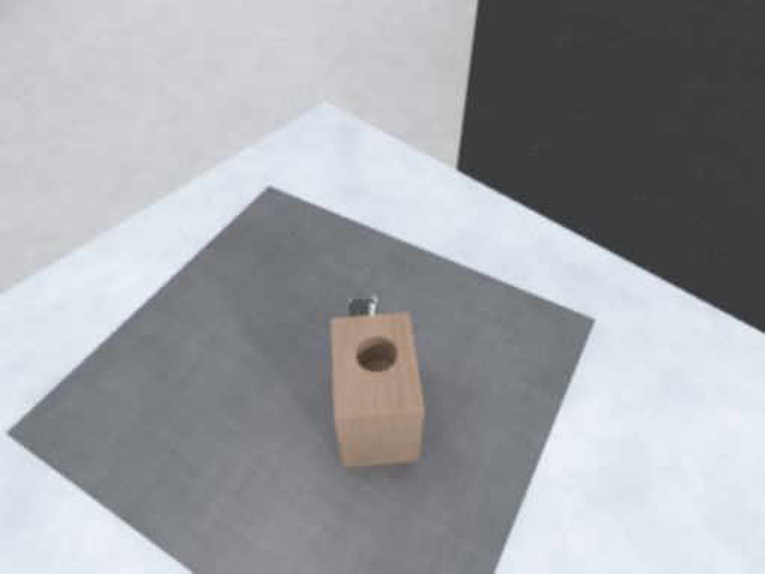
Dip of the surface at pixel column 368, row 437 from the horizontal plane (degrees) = 90
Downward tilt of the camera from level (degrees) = 52
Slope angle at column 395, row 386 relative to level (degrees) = 0
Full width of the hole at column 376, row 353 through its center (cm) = 2.4
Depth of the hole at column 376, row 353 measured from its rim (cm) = 2.6
